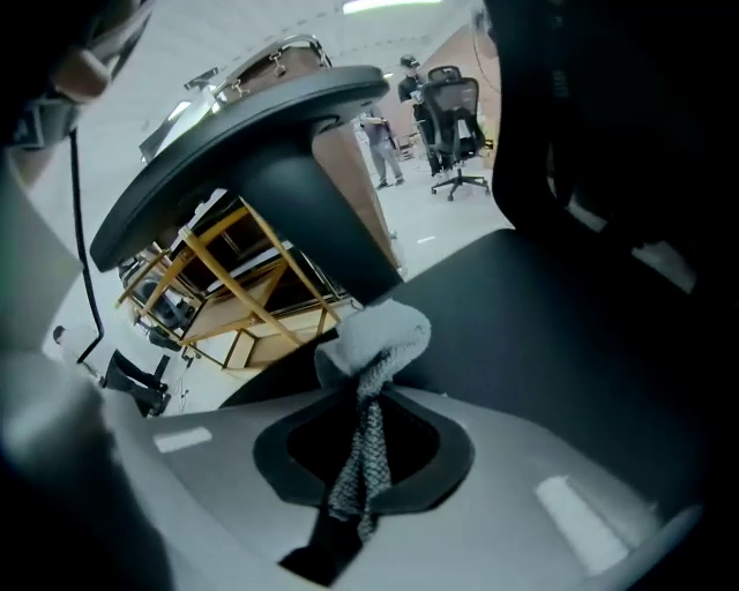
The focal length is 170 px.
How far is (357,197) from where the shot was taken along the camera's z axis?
0.51 m

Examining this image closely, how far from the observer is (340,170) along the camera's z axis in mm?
446

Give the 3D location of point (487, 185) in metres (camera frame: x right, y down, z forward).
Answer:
(1.399, -1.315, 1.646)

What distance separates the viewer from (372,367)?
0.337 feet

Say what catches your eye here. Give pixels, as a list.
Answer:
- seat [543,346]
- cloth [377,335]

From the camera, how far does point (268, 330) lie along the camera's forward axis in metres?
0.95

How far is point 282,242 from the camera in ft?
1.87

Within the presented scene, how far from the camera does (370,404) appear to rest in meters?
0.10

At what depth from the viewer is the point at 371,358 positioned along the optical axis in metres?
0.10

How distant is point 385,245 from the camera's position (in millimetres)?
639

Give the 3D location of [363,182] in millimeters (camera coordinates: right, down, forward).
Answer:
(-22, -344, 479)
